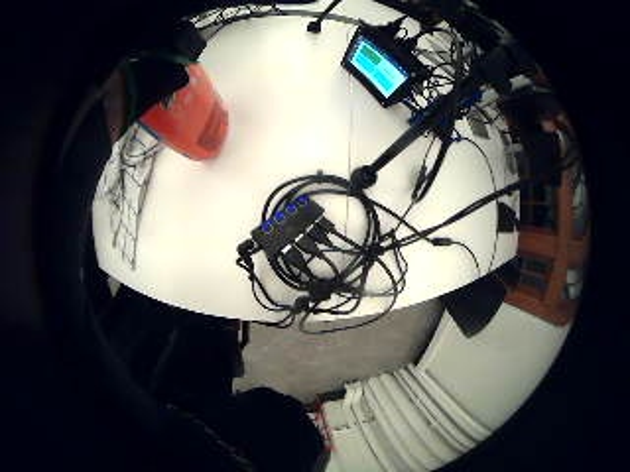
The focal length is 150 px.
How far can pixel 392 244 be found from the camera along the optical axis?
0.217m
